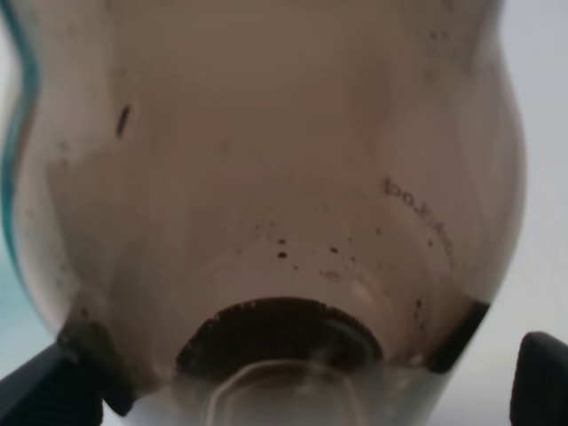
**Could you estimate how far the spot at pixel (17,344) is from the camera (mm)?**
Close to 233 mm.

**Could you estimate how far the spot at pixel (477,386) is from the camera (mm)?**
Close to 220 mm.

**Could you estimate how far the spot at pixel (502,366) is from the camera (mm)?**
Close to 225 mm.

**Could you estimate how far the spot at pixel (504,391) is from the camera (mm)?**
Close to 218 mm.

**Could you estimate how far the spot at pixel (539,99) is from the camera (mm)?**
Close to 304 mm.

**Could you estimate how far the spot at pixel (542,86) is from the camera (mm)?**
Close to 310 mm.

